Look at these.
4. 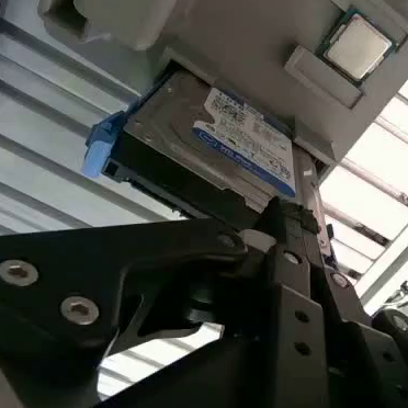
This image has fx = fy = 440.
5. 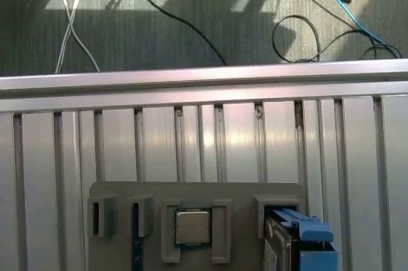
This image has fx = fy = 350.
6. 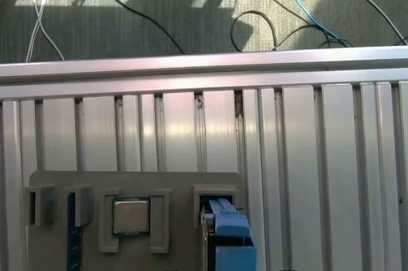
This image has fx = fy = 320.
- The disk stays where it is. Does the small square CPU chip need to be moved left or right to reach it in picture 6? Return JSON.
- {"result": "right"}
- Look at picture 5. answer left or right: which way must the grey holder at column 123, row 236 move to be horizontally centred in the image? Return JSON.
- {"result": "right"}
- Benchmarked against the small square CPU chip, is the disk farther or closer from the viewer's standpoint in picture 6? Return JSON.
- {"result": "closer"}
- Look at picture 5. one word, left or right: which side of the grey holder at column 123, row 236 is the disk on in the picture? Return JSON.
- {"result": "right"}
